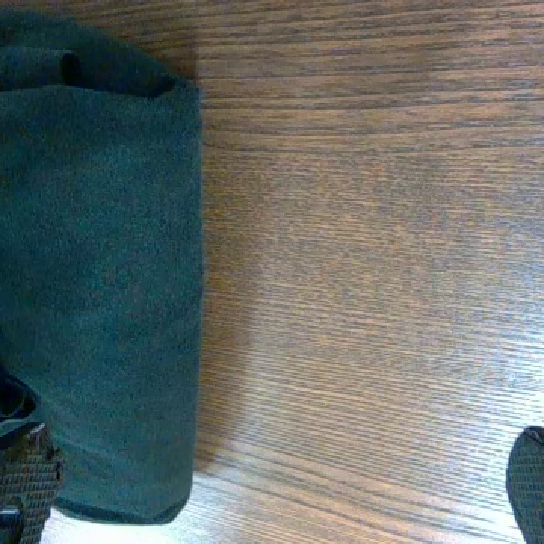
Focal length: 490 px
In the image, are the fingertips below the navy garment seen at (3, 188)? Yes.
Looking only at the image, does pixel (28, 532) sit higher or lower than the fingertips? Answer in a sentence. Pixel (28, 532) is lower in the image.
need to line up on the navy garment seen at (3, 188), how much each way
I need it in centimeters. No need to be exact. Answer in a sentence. To aim the arm at the navy garment seen at (3, 188), jog it 9 cm to the left and 3 cm up.
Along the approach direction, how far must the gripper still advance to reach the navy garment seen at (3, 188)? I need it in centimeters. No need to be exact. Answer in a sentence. The axial distance from the jaws to the navy garment seen at (3, 188) is 9 cm.
